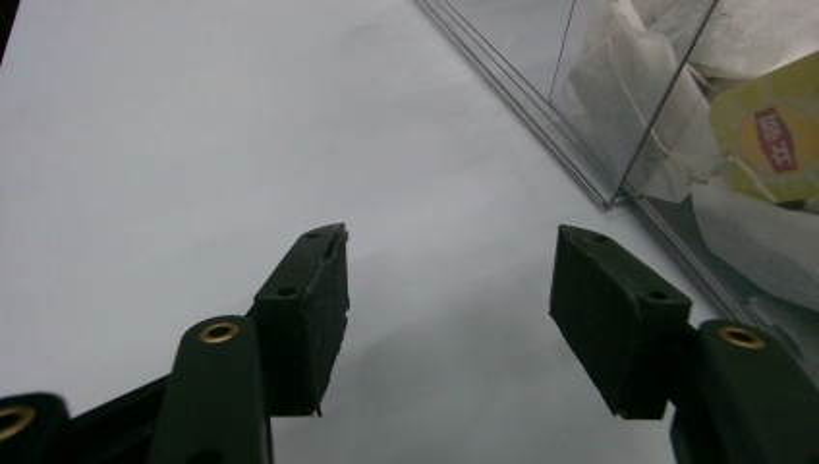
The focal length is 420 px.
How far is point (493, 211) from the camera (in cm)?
14.8
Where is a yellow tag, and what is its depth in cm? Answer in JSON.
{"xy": [765, 111], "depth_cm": 9.2}
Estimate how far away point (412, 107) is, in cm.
18.6
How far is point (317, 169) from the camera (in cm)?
16.4
